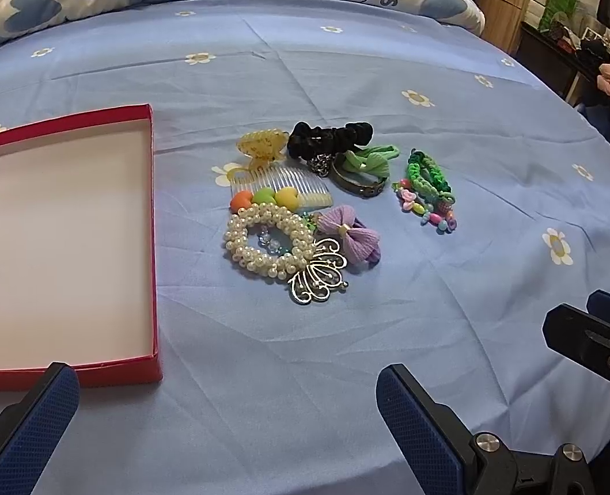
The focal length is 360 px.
Q: I'd like the distance from the camera to the spot at column 394, row 426.
A: 4.0 inches
Q: Compute the depth of the spot at column 491, row 429 in camera coordinates.
A: 6.9 inches
Q: Who is nearer to the camera, the spot at column 165, row 261 or the spot at column 398, row 83?
A: the spot at column 165, row 261
Q: which one is more distant the spot at column 107, row 137 or the spot at column 351, row 56
A: the spot at column 351, row 56
Q: Tell me how far into the scene the spot at column 455, row 151 sits, measured from the camera.
A: 15.9 inches
